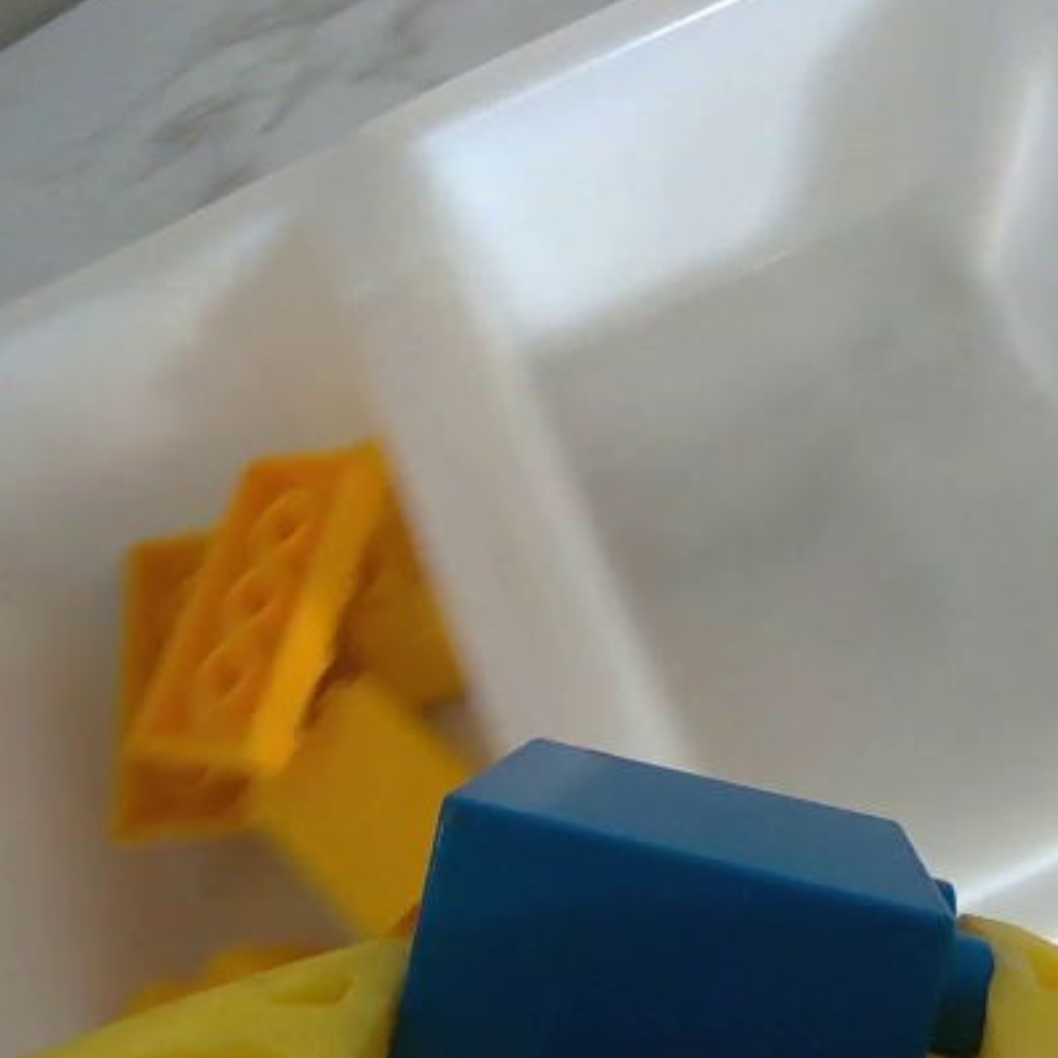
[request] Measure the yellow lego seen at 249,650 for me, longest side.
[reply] 0.064 meters
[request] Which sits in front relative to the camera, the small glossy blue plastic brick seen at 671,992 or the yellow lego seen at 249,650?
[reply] the small glossy blue plastic brick
